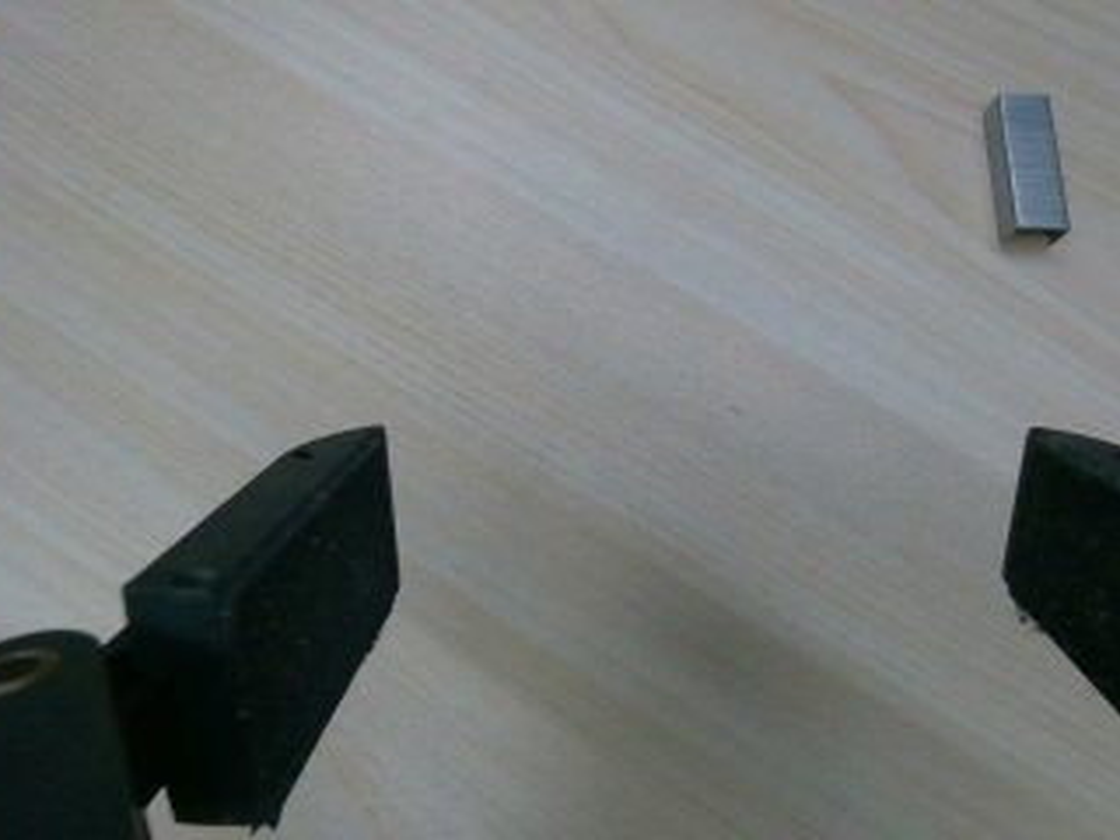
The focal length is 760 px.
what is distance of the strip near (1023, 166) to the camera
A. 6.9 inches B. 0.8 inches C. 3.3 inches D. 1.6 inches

A.

